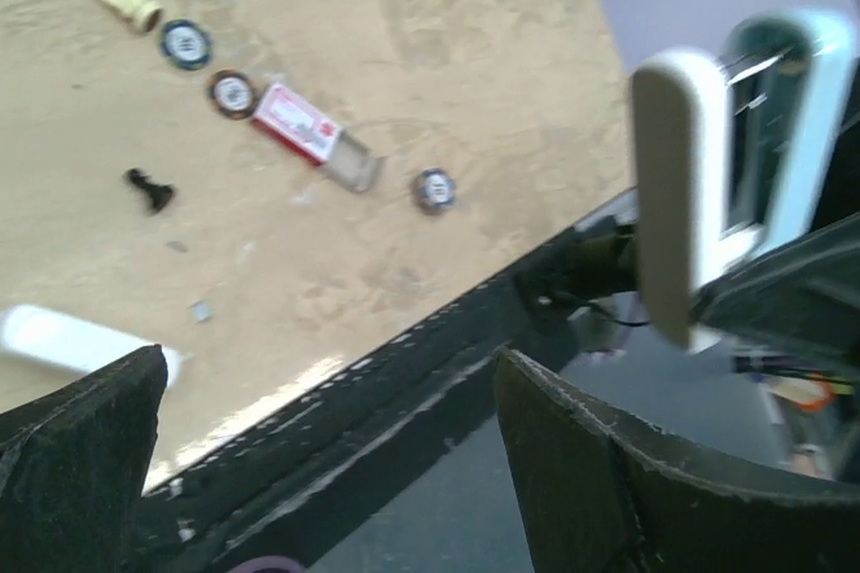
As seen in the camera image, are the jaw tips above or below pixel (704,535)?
Above.

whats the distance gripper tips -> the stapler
About 12.2 cm.

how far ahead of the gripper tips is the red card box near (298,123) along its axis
About 30.2 cm.

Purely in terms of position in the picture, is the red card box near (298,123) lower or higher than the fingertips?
Higher.

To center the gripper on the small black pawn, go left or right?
Left.

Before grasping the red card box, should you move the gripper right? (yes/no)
No.

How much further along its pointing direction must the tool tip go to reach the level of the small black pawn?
About 21.1 cm.

